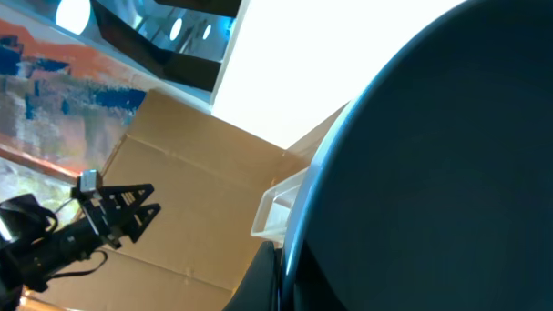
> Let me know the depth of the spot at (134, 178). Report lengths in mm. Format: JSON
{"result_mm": 1074}
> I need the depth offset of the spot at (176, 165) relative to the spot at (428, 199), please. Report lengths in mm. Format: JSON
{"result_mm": 1015}
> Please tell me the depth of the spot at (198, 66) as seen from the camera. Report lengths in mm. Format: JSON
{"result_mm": 1052}
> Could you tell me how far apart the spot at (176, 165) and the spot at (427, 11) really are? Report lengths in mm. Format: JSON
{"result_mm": 944}
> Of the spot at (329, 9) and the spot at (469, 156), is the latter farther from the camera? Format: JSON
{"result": false}
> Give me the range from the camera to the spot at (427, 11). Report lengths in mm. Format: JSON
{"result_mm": 544}
